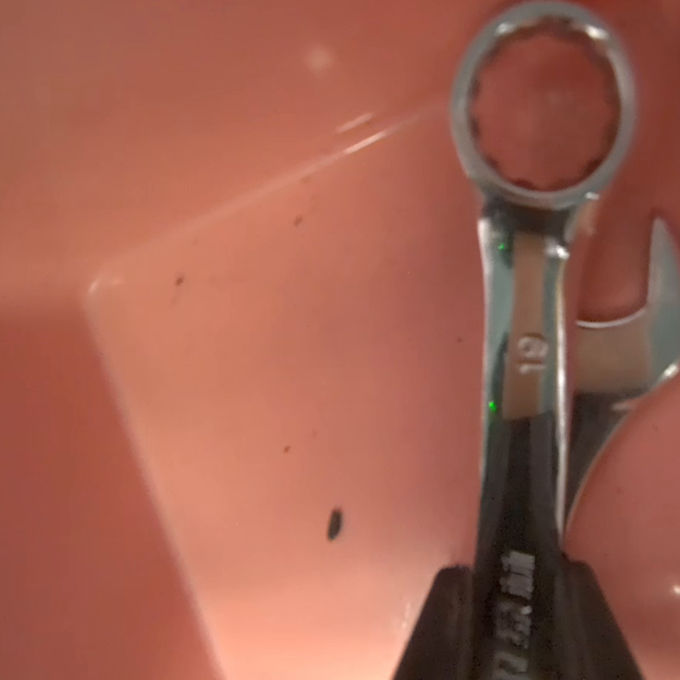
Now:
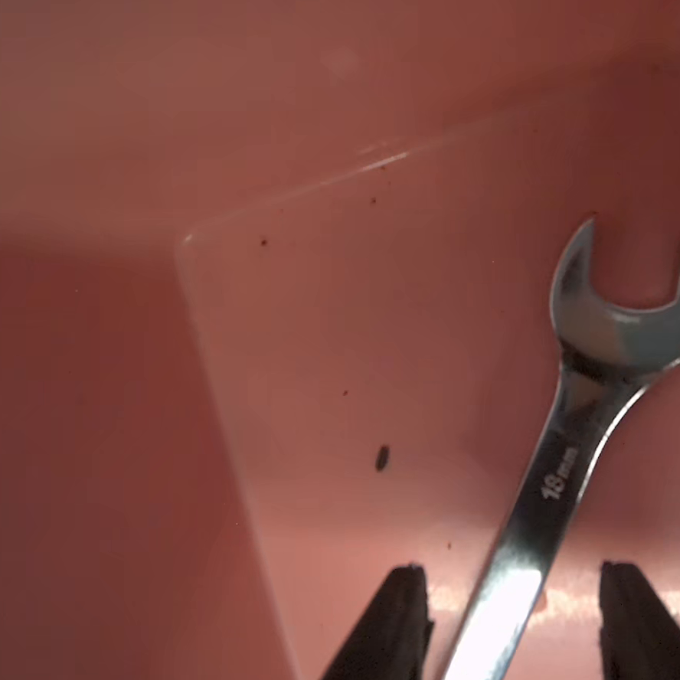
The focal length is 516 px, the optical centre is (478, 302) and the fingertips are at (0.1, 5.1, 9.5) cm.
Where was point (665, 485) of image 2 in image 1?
[663, 537]
